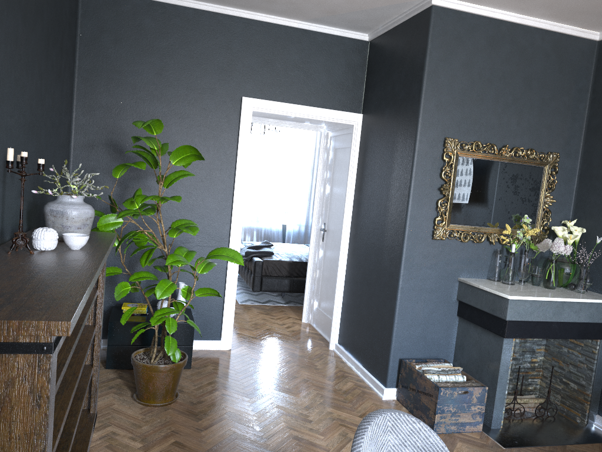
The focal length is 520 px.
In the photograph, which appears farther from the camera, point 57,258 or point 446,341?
point 446,341

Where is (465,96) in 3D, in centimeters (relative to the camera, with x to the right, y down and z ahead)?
(123, -103, 391)

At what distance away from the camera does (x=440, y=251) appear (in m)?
4.02

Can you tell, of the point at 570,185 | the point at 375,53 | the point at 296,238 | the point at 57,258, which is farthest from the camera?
the point at 296,238

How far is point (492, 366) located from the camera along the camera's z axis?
12.2 feet

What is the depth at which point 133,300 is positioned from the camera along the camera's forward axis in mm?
4533

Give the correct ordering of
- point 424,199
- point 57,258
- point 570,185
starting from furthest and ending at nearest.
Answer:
point 570,185 → point 424,199 → point 57,258

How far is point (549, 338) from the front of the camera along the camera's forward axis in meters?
3.67

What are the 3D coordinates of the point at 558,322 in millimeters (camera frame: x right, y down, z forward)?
(1820, 624, 3680)

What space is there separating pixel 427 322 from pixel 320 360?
1.15m

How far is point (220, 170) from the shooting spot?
4.60 meters

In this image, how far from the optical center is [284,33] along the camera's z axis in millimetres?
4612

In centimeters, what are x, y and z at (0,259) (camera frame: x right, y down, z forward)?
(-117, 10, 203)

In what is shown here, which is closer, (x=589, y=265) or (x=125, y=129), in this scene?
(x=589, y=265)

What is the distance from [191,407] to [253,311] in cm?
276

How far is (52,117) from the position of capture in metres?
3.41

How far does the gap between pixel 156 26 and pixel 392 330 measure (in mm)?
3123

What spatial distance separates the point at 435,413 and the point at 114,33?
3793 mm

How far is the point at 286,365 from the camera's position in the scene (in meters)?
4.54

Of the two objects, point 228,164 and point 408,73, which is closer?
point 408,73

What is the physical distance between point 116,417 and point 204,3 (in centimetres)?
330

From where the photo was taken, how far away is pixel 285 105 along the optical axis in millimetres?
4656

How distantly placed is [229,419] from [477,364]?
1.85 metres
